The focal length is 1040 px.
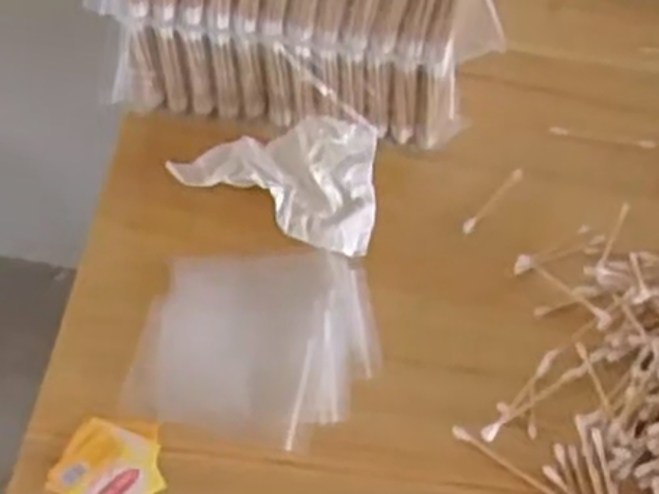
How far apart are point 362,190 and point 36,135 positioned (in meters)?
1.050

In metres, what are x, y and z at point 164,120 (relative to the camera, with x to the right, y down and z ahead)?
(-0.117, -0.089, 0.731)

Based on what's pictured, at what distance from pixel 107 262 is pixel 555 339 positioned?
27.9 centimetres

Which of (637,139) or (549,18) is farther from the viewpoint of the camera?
(549,18)

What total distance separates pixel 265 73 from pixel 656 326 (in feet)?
0.978

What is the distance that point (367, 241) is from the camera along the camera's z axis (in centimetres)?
65.8

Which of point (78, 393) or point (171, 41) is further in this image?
point (171, 41)

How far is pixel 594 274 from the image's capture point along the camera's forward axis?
2.161 feet

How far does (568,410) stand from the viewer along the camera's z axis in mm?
602

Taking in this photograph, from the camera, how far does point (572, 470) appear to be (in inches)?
22.88

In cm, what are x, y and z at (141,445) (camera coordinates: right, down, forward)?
(-10.1, 10.7, 55.0)

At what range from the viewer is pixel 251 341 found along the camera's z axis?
0.599m

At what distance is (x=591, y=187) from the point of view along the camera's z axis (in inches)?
28.74

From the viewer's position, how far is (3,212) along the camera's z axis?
1.575m

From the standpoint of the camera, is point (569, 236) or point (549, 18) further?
point (549, 18)

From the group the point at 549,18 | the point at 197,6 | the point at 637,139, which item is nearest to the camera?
the point at 197,6

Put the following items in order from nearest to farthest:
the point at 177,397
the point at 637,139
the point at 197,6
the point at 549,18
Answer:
the point at 177,397, the point at 197,6, the point at 637,139, the point at 549,18

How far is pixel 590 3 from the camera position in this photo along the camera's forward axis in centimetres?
87.1

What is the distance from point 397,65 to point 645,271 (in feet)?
0.681

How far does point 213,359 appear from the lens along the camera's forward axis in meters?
0.589

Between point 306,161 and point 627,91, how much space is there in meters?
0.289

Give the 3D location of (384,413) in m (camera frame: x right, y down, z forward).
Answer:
(0.031, 0.094, 0.581)

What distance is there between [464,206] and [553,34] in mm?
223
